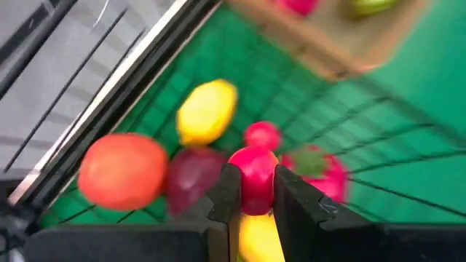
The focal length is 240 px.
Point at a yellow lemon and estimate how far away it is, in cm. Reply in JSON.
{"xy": [206, 111], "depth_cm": 21.7}
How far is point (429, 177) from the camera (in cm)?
24.9
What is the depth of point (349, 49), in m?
0.263
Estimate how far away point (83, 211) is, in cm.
26.0
